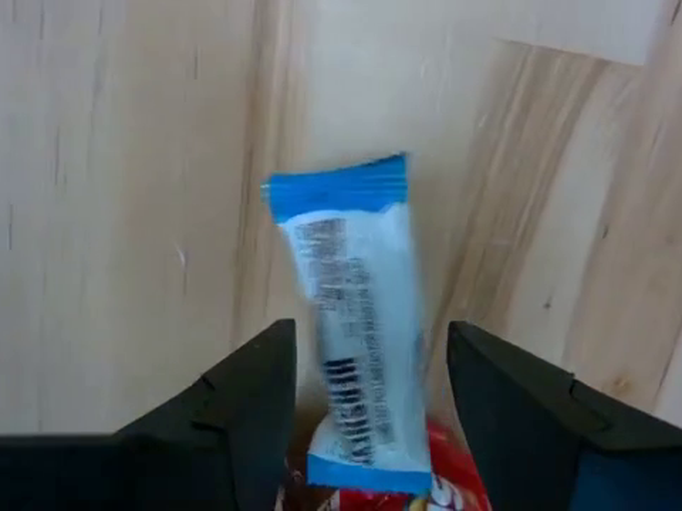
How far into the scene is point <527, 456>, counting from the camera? 7.2cm
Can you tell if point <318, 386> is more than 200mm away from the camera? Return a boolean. false
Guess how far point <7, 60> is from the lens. 9.8cm
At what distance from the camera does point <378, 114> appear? 11.4cm
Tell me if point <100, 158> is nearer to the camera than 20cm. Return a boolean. true
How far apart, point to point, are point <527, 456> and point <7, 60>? 12.8cm
